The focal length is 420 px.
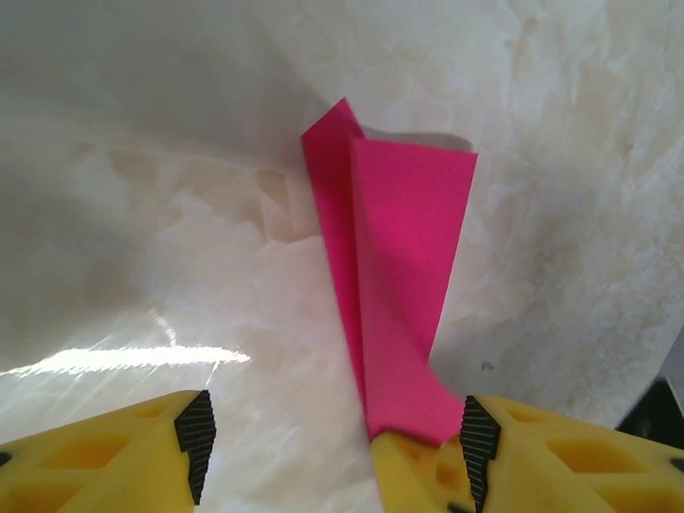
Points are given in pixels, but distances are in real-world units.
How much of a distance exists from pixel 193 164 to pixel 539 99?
0.150 meters

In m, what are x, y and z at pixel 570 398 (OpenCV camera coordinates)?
(0.197, 0.116, 0.349)

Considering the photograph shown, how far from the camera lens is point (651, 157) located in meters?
0.273

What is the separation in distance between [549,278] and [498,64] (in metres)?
0.139

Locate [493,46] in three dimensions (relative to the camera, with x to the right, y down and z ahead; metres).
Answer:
(0.057, -0.078, 0.151)

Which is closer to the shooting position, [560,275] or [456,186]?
[456,186]

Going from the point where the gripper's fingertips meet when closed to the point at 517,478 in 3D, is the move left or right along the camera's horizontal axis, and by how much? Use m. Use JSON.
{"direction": "right", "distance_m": 0.029}

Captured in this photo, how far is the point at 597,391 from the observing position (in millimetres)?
394

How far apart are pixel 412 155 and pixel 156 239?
0.288 ft

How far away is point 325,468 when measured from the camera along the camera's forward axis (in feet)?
0.599

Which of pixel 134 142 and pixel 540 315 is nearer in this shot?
pixel 134 142

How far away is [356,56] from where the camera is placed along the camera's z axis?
0.396ft

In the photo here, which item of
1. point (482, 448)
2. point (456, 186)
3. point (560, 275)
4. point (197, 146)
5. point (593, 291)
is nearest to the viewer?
point (482, 448)

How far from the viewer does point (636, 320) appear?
386 mm

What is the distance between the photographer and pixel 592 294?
0.296 metres

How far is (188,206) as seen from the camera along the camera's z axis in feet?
0.353

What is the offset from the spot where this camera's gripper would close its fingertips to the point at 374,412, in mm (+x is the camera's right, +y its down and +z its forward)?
(16, 31, 86)

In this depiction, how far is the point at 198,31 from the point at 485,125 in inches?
4.49

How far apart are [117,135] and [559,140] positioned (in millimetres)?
191

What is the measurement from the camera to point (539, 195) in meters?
0.206

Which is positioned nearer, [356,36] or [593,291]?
[356,36]

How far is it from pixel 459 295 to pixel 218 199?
126 millimetres

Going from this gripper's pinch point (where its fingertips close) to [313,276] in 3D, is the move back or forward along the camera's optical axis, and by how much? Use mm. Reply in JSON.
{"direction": "forward", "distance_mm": 47}

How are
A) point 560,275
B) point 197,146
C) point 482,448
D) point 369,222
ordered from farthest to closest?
1. point 560,275
2. point 369,222
3. point 197,146
4. point 482,448

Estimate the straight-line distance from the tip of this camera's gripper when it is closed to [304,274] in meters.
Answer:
0.054

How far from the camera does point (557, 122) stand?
0.193m

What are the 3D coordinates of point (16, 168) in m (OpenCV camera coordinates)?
(-0.065, -0.019, 0.085)
